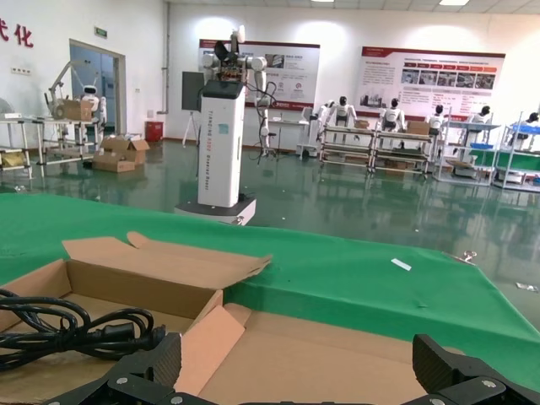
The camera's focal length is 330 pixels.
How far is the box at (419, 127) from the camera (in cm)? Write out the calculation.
Physical size ≈ 34.6 cm
Endpoints: (408, 127), (429, 128)
Apparent size = √((429 - 408)² + (128 - 127)²) = 21 px
Distance = focal length × physical size / apparent size = 330 × 34.6 / 21 = 543.7 cm
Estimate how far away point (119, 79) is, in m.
6.06
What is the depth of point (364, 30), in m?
6.03
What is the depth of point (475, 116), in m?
5.75
